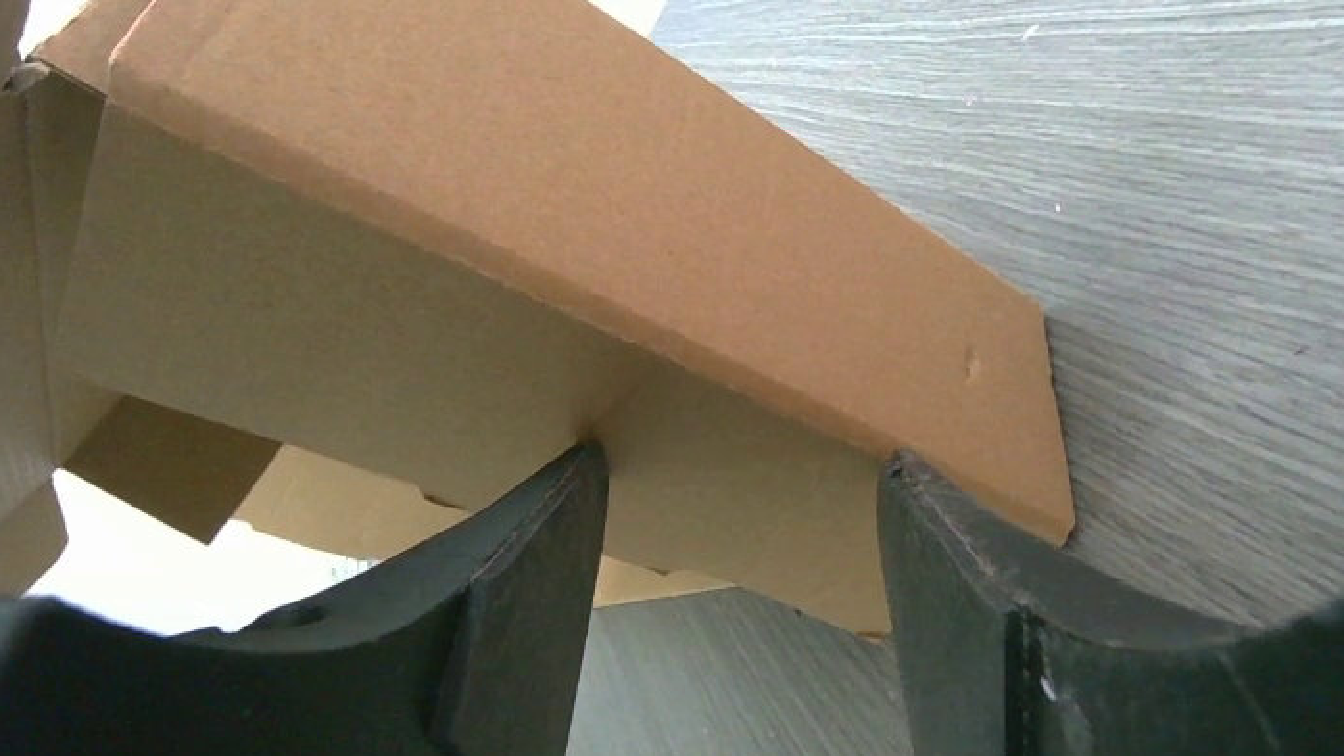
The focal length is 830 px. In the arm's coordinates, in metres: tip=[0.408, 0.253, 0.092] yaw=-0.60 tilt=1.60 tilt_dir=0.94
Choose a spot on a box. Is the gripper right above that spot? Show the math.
Box: pixel (436, 246)
Where the gripper would land: (735, 463)
Error right in the picture ≈ 0.012 m, ignoring height (the point only appears left of the landing spot because of the viewpoint)
Error up in the picture ≈ 0.000 m
Picture right, in the arm's axes = (cos(yaw), sin(yaw)) = (cos(-0.60), sin(-0.60)) = (0.825, -0.565)
Picture up, in the arm's axes = (-sin(yaw), cos(yaw)) = (0.565, 0.825)
Move = error right · picture right + error up · picture up = 0.012 · (0.825, -0.565) + 0.000 · (0.565, 0.825) = (0.010, -0.007) m
Goal = tip + move = (0.408, 0.253) + (0.010, -0.007) = (0.418, 0.246) m
Length of the move = √(0.010² + (-0.007)²) = 0.012 m
Lined up (within 0.02 m)? 0.012 < 0.02, so yes
